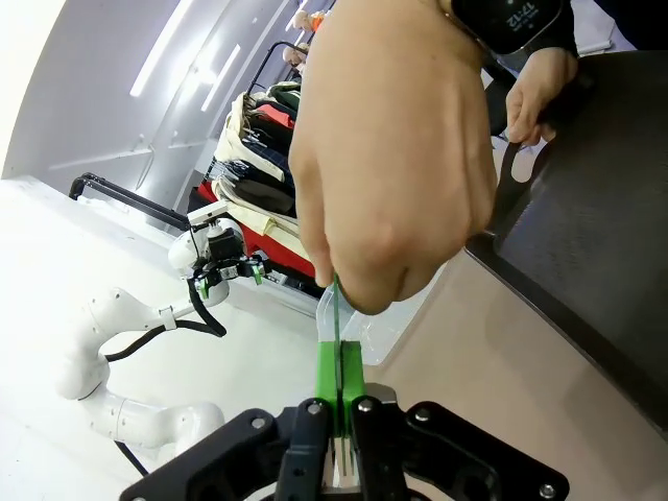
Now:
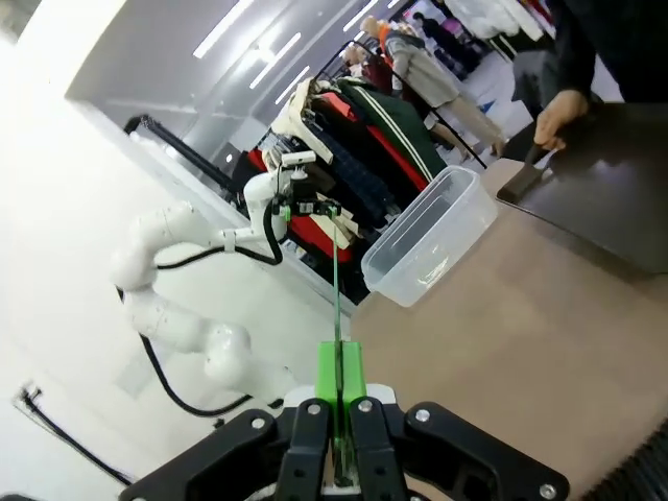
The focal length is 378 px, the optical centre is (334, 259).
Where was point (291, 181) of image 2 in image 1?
[209, 240]
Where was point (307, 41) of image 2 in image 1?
[249, 50]
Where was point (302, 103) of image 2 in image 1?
[239, 123]
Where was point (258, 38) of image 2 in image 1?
[195, 60]
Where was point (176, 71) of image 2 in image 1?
[116, 116]
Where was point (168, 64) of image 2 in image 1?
[104, 112]
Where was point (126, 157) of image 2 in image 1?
[75, 224]
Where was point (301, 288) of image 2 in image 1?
[286, 317]
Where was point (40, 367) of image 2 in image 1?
[54, 448]
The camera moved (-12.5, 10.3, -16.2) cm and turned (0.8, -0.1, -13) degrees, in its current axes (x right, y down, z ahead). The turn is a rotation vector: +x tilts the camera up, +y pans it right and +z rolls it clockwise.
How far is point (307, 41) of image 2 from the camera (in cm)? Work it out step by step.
Same point in image 1: (249, 50)
Lens distortion: too large to triangulate
Estimated depth ≈ 546.5 cm
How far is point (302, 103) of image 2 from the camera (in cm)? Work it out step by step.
Same point in image 1: (239, 123)
Lens distortion: too large to triangulate
Estimated depth ≈ 180.8 cm
